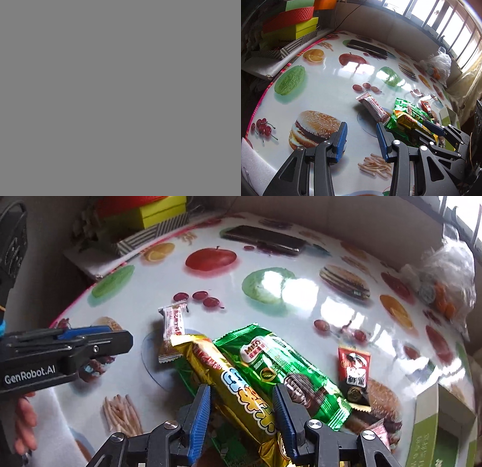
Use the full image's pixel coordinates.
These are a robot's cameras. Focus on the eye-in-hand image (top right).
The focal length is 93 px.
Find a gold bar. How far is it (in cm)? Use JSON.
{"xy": [407, 121], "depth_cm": 14.7}
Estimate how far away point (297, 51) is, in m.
0.225
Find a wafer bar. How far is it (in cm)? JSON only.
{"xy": [373, 106], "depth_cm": 16.2}
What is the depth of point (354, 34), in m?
0.404
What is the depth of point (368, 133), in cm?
15.2
